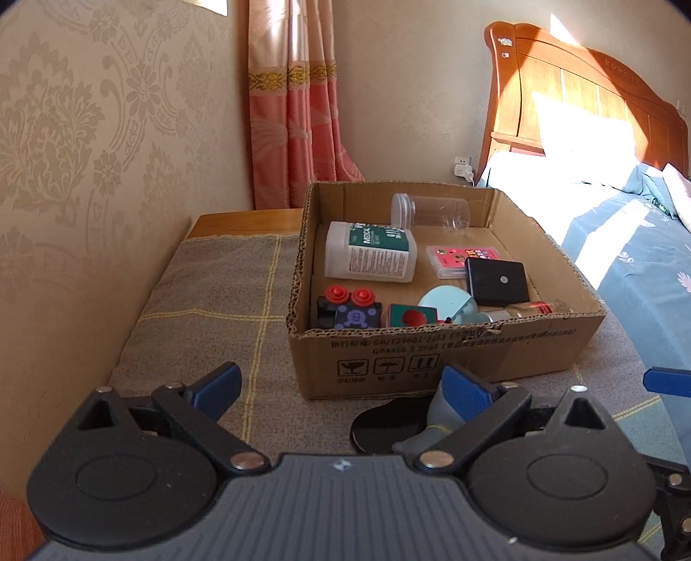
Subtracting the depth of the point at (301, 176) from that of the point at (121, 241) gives -0.59 meters.
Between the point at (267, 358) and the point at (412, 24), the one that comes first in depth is the point at (267, 358).
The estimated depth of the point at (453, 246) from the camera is 0.38 meters.
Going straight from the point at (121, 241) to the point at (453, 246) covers 0.38 meters.
